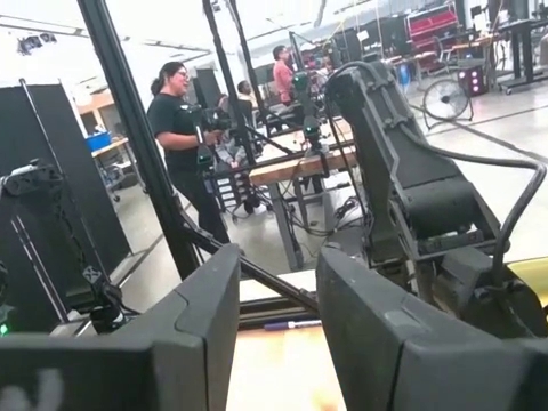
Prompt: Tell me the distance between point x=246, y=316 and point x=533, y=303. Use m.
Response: 0.529 m

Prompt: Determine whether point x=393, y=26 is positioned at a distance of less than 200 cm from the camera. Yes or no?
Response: no

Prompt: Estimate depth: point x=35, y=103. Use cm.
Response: 255.1 cm

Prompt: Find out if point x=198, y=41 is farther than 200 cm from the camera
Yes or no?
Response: yes

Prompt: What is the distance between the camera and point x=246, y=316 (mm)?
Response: 742 mm

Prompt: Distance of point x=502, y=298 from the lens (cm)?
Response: 30.2 cm

